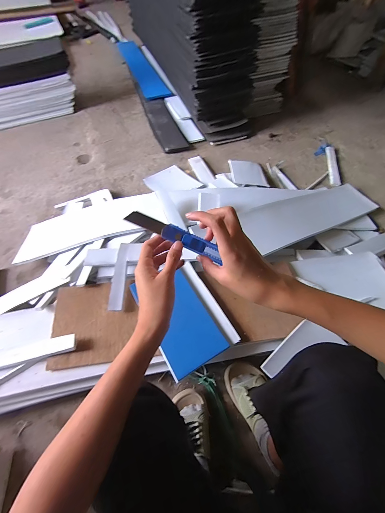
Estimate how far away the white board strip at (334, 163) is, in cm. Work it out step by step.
Edges: (329, 145), (336, 186)
True size ≈ 19.9 cm
Apparent size = sqrt((336 - 329)^2 + (186 - 145)^2) = 42 px
Focal length ≈ 230 px
Distance from the camera = focal length * true size / apparent size = 230 * 19.9 / 42 = 109.0 cm
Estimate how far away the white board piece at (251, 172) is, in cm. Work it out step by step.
Edges: (228, 160), (269, 186)
True size ≈ 22.3 cm
Apparent size = sqrt((269 - 228)^2 + (186 - 160)^2) = 49 px
Distance from the camera = focal length * true size / apparent size = 230 * 22.3 / 49 = 104.7 cm
